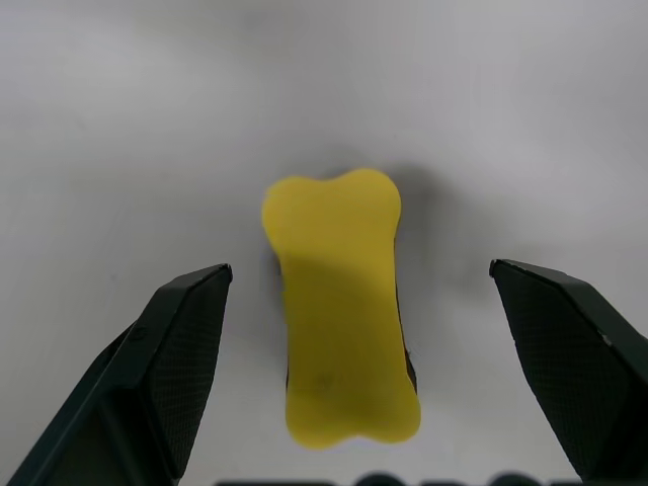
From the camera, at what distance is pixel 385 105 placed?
12.3cm

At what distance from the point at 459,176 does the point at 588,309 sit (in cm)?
6.2

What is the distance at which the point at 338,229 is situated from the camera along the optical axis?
107mm

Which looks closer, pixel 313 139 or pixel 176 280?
pixel 176 280

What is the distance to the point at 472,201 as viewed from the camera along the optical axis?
0.399 ft

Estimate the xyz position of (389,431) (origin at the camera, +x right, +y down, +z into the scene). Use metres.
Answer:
(0.018, 0.048, 0.101)

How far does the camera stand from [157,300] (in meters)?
0.075

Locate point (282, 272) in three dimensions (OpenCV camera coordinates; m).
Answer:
(-0.010, 0.008, 0.107)

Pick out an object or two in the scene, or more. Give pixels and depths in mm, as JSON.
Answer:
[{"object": "yellow eraser", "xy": [341, 305], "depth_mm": 105}]

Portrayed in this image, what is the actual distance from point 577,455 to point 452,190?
7.5 cm

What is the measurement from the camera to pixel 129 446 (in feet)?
0.198

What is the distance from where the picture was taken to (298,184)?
0.353 ft

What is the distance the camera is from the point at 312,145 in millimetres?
122

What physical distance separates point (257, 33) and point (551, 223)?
108 millimetres

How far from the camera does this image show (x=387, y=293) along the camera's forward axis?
106 millimetres

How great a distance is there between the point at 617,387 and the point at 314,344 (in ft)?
0.210

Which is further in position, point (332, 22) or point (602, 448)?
point (332, 22)
